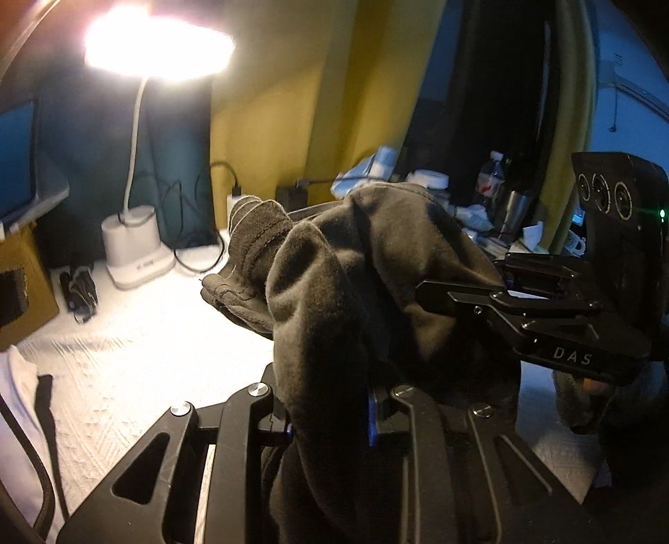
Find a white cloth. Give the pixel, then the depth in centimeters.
<138, 355>, 19.3 centimetres

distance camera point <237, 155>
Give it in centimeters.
32.3 centimetres, roughly.

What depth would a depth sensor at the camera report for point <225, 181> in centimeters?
About 33.7 centimetres.

